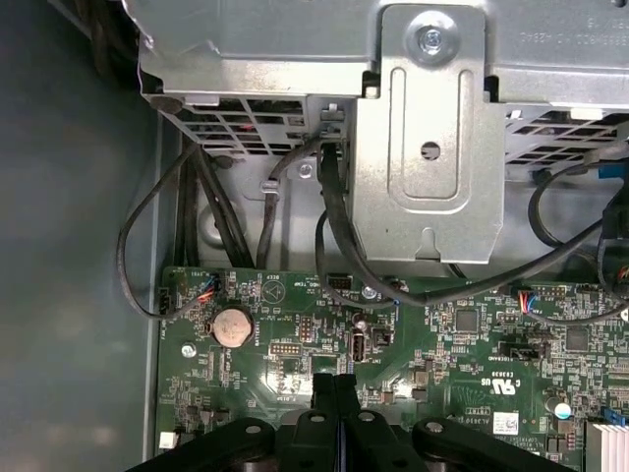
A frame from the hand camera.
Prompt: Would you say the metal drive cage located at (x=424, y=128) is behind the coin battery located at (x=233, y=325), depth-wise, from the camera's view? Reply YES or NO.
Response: NO.

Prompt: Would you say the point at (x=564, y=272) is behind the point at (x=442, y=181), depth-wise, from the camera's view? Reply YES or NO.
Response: YES.

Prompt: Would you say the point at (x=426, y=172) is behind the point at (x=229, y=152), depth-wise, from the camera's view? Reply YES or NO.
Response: NO.

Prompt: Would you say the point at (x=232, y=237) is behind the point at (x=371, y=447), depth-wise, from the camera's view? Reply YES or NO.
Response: YES.

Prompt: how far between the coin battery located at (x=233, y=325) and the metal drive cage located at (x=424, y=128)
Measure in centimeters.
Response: Around 13.4 cm.

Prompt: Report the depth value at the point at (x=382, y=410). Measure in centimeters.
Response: Somewhere near 20.3 cm.

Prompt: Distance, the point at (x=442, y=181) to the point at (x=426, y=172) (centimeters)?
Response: About 0.6 cm apart.

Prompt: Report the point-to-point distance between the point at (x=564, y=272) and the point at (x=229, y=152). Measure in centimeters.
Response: Around 19.7 cm.

